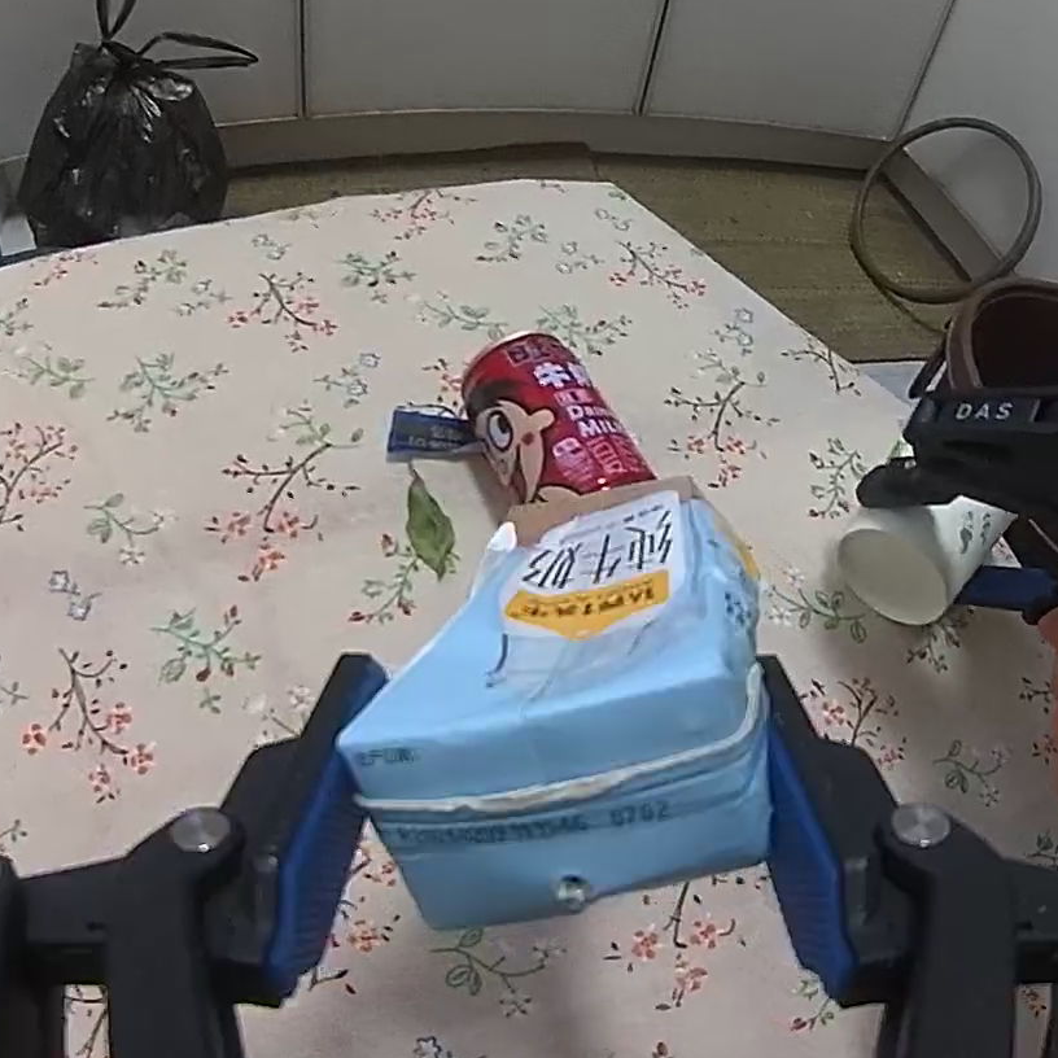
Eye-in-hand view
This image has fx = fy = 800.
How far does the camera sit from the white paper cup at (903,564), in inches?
I'd say 11.2 in.
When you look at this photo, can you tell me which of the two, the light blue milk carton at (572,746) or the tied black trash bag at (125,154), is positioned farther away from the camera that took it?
The tied black trash bag, by depth.
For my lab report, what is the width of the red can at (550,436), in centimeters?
Something like 4.9 cm.
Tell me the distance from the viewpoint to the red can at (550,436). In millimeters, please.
It's about 287 mm away.
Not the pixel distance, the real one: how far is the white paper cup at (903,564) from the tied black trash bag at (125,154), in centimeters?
Somewhere around 67.5 cm.
